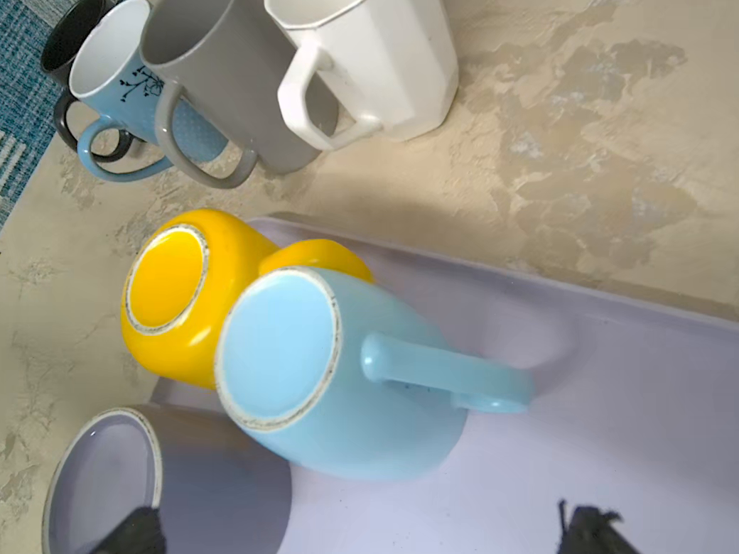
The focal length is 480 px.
Trimming a strip off just one side edge, which side, right or left, would you crop to cut out the grey mug at column 216, row 47 but keep the white mug at column 391, row 23?
(a) right
(b) left
Answer:
b
Splitting the image with a vertical line between the light blue mug at column 349, row 387 and the grey mug at column 216, row 47, is the light blue mug at column 349, row 387 in the right or left part?
(a) right
(b) left
Answer:
a
If you scanned the image starting at its right edge, which would you reach last, the white mug at column 391, row 23 or the yellow mug at column 207, row 253?
(a) the white mug
(b) the yellow mug
Answer:
b
